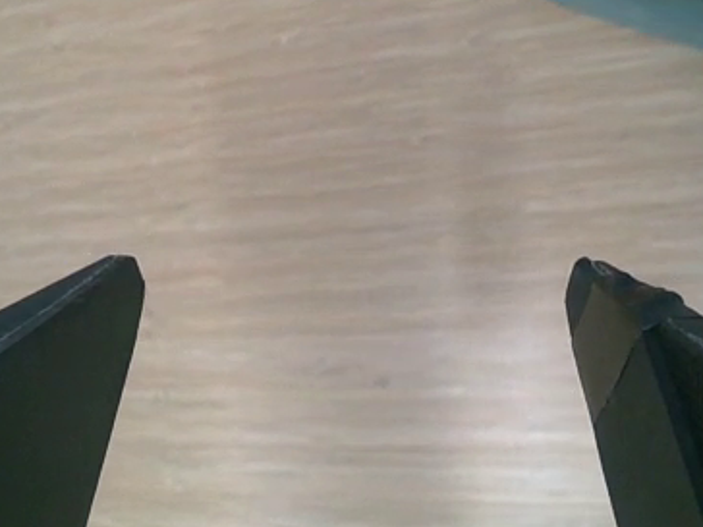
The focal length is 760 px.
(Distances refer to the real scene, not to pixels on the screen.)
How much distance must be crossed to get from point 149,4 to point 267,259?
0.17 meters

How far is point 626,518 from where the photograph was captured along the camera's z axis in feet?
0.41

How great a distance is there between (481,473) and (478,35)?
0.22 metres

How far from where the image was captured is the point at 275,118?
1.377 feet

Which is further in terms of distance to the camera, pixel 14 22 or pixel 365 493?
pixel 14 22

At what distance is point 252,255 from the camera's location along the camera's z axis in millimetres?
426

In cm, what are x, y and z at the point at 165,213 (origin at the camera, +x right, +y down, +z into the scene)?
(-10.9, -3.0, 44.2)

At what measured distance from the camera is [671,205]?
14.06 inches

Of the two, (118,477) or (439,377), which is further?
(118,477)

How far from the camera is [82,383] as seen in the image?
12.5 cm

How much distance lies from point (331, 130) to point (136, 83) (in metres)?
0.13

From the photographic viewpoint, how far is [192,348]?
43.8 cm

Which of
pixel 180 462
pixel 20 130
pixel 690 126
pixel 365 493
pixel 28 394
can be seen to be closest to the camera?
pixel 28 394

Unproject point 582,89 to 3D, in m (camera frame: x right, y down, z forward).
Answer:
(0.115, -0.087, 0.368)

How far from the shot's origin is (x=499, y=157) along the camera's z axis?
0.38 m

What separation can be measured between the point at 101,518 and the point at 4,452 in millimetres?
392

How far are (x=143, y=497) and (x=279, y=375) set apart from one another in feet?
0.36

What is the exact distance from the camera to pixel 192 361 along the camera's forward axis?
0.44 m

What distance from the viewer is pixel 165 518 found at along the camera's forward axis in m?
0.45

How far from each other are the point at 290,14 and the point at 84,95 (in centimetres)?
14.2

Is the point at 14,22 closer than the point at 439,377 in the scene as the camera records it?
No

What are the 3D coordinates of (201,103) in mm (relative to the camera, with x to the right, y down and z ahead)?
(-87, -94, 434)

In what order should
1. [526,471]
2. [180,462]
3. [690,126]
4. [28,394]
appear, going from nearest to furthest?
[28,394]
[690,126]
[526,471]
[180,462]
